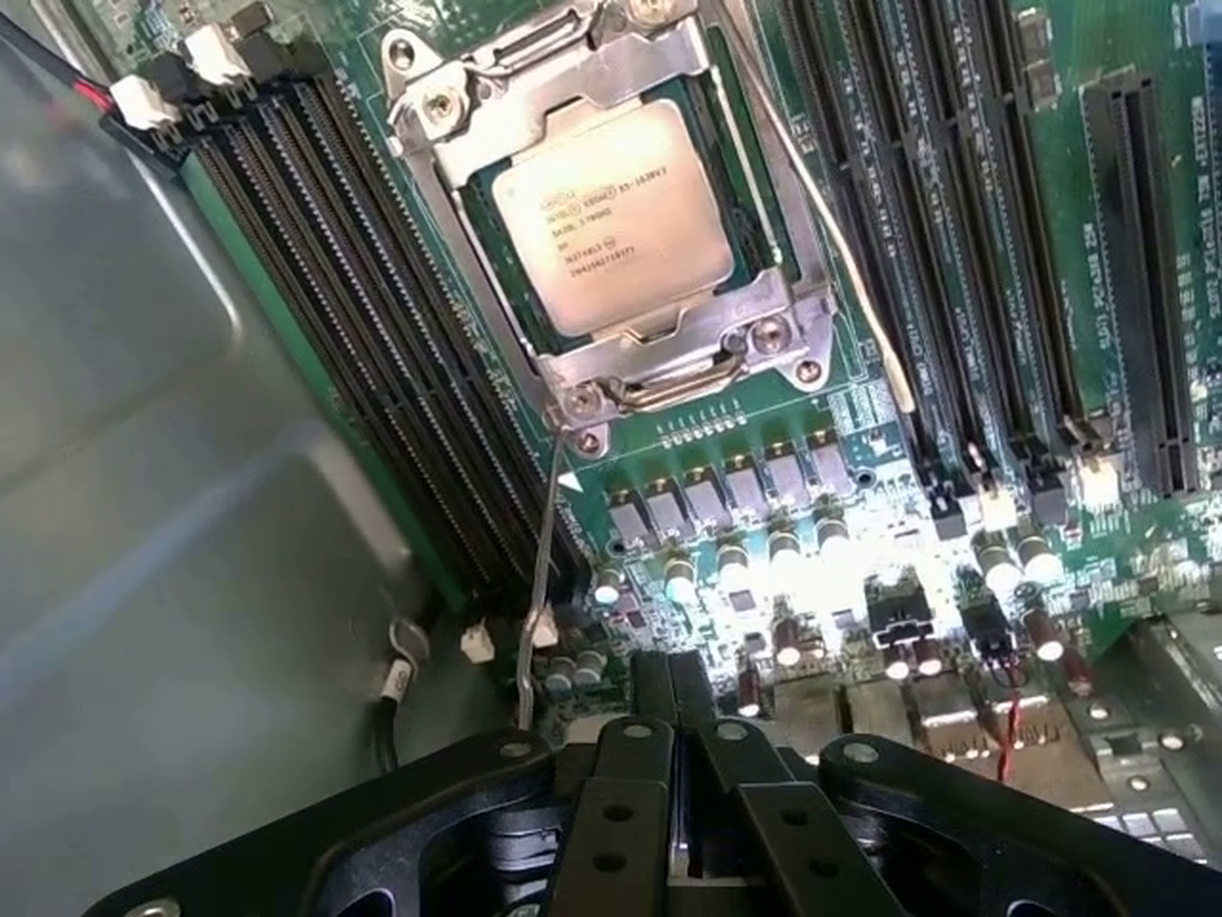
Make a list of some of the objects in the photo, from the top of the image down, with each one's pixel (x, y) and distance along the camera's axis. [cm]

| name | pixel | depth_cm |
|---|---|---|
| white plastic connector | [210, 52] | 14.3 |
| white plastic connector | [138, 102] | 14.9 |
| metal CPU socket bracket | [451, 121] | 15.3 |
| black RAM slot | [1131, 174] | 13.8 |
| green computer motherboard | [1026, 193] | 14.9 |
| black PCIe slot | [331, 337] | 18.4 |
| cylindrical capacitor | [1035, 554] | 18.2 |
| cylindrical capacitor | [732, 560] | 19.5 |
| cylindrical capacitor | [1001, 575] | 18.5 |
| cylindrical capacitor | [608, 583] | 20.5 |
| cylindrical capacitor | [680, 587] | 20.0 |
| cylindrical capacitor | [1039, 627] | 19.2 |
| cylindrical capacitor | [785, 631] | 20.7 |
| white plastic connector | [476, 642] | 20.7 |
| cylindrical capacitor | [928, 656] | 19.7 |
| cylindrical capacitor | [896, 663] | 19.7 |
| cylindrical capacitor | [590, 665] | 22.5 |
| cylindrical capacitor | [560, 675] | 22.3 |
| cylindrical capacitor | [749, 692] | 21.7 |

